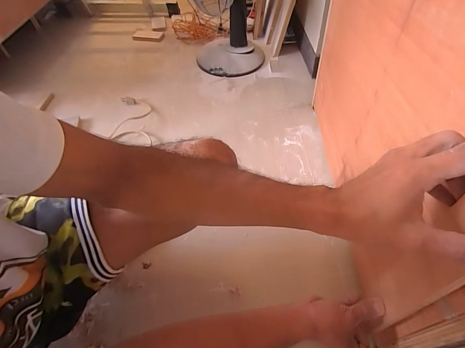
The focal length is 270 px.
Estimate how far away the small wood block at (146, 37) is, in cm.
129.1
